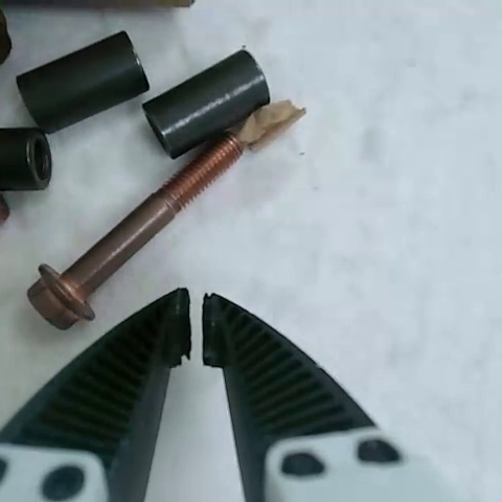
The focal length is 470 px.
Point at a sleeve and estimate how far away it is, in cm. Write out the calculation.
Position in the image: (206, 103)
Opposite edges: (154, 133), (262, 73)
Size in the image = sqrt((262 - 154)^2 + (133 - 73)^2) = 124 px
Physical size ≈ 3.6 cm
Depth = focal length * physical size / size in the image = 470 * 3.6 / 124 = 13.6 cm
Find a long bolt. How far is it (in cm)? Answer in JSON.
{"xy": [139, 224], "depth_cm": 13.7}
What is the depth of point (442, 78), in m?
0.16
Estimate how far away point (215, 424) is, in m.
0.14
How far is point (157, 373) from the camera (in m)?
0.11
